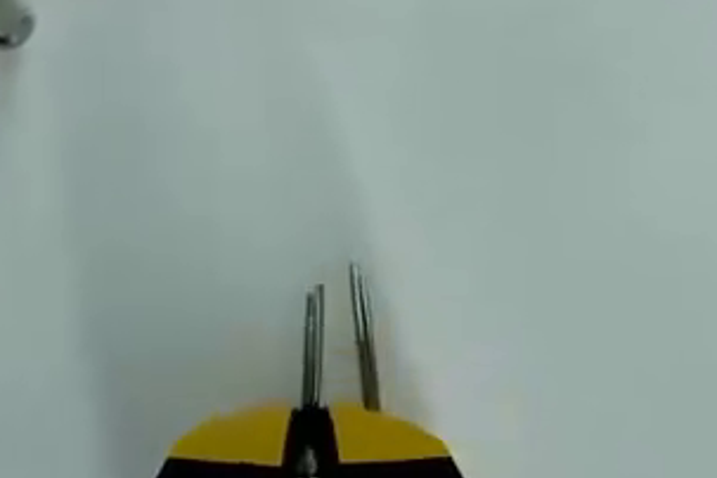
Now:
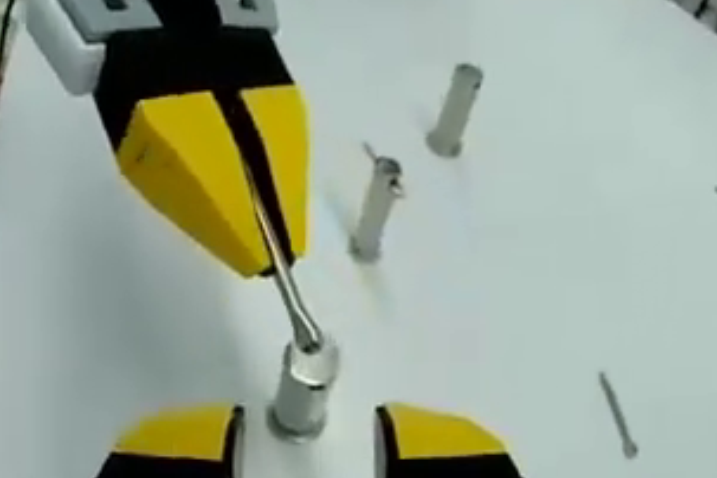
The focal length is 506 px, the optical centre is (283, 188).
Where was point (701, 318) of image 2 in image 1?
[661, 182]
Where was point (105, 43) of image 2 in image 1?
moved
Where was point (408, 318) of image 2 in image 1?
[27, 129]
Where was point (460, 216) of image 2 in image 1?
out of view
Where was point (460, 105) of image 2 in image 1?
out of view
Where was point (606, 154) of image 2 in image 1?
out of view
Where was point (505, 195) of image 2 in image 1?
out of view
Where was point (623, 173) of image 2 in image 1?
out of view
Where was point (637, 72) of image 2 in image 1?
out of view
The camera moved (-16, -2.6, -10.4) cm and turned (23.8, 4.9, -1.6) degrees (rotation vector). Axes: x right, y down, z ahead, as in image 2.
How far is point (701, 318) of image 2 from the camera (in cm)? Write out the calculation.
Same point in image 1: (661, 182)
Lens distortion: too large to triangulate
Depth by eye ≈ 24.5 cm
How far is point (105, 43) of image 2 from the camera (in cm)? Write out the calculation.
Same point in image 1: it moved, so can't triangulate
Depth by eye ≈ 11.6 cm
